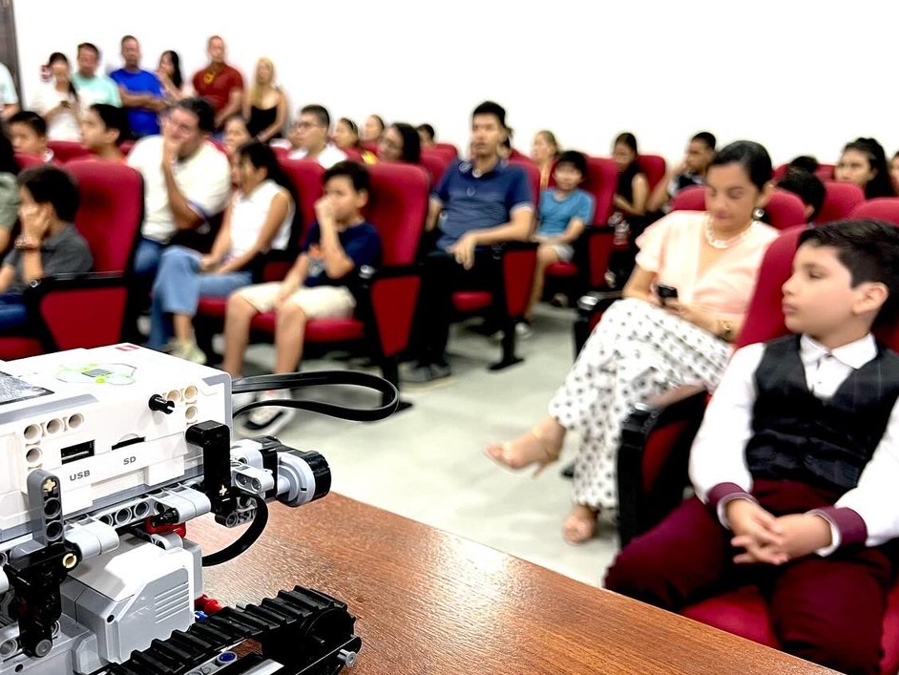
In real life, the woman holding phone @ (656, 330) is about 3.7 ft long.
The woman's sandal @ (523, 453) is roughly 0.3 ft across.
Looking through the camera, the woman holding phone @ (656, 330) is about 12.3 ft away.
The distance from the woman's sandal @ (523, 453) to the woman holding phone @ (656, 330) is 1.5 ft.
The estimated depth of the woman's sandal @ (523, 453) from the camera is 12.5 ft.
